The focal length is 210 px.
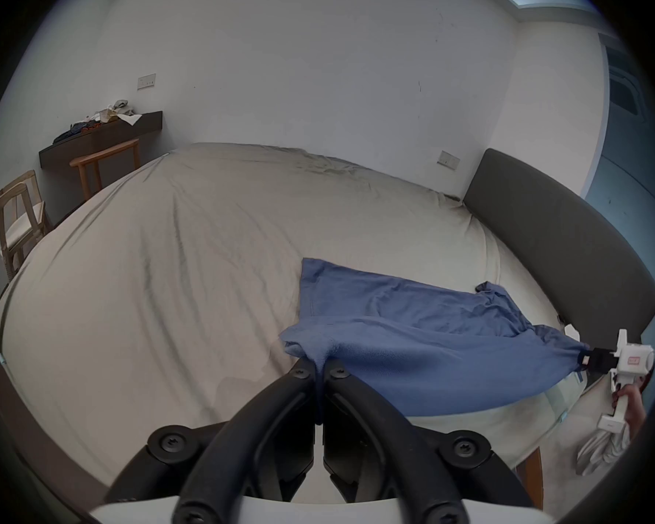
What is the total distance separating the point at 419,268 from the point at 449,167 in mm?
1227

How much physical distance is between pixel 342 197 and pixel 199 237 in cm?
51.1

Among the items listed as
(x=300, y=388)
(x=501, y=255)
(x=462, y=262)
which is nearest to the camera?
(x=300, y=388)

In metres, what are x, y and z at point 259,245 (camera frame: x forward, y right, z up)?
(0.415, -0.139, 0.033)

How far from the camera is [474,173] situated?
1271 millimetres

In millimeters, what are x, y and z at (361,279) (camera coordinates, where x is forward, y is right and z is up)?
(388, 64, -33)

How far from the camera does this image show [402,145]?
1.19 metres

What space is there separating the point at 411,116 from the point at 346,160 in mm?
526

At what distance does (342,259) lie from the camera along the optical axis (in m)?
0.45

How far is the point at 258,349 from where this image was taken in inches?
10.03

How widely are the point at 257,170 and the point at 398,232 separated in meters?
0.60

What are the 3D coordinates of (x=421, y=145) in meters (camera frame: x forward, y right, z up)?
(1.177, 0.630, 0.782)

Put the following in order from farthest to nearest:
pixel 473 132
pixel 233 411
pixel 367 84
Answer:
pixel 473 132, pixel 367 84, pixel 233 411

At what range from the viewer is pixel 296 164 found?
0.96 metres

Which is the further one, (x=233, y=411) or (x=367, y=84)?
(x=367, y=84)

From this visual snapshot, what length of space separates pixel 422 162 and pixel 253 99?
1175mm

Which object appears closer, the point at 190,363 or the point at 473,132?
the point at 190,363

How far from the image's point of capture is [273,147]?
1156 mm

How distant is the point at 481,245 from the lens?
78.7 cm

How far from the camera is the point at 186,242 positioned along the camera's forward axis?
1.205 ft

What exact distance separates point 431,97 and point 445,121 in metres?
0.19

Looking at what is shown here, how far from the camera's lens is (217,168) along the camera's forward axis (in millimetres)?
721

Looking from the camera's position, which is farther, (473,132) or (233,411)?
(473,132)
